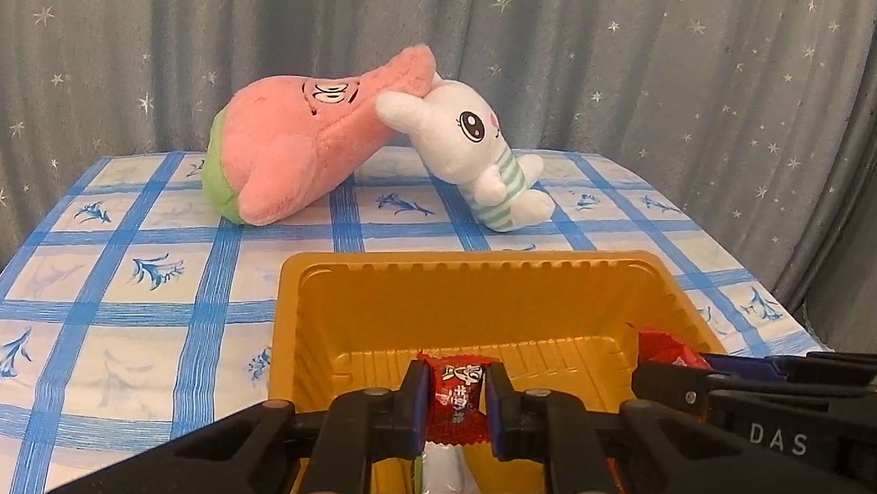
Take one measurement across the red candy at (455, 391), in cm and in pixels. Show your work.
Physical size ≈ 2.8 cm
Edges: (452, 444), (458, 355)
Size in pixels = √((458 − 452)² + (444 − 355)²) = 89 px
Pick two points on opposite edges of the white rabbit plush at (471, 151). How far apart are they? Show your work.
Physical size ≈ 16.3 cm
Edges: (418, 97), (542, 222)
Size in pixels = √((542 − 418)² + (222 − 97)²) = 176 px
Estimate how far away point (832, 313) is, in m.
1.009
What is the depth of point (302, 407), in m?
0.206
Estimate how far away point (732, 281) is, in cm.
45.6
